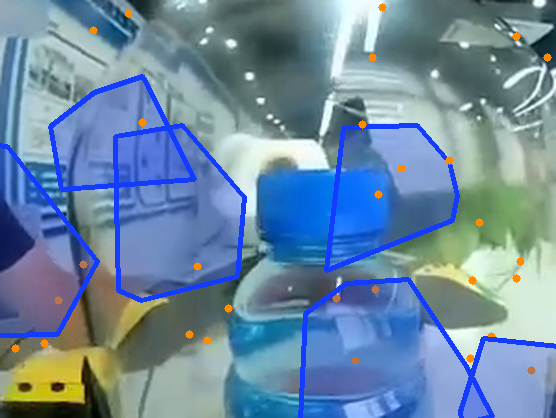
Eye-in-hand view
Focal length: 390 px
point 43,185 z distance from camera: 6.5 feet
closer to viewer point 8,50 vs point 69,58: Point 8,50
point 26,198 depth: 6.0 feet
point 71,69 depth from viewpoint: 7.2 feet
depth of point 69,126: 7.4 feet
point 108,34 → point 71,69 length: 2.1 feet
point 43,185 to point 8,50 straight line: 2.6 feet
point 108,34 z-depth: 8.7 feet
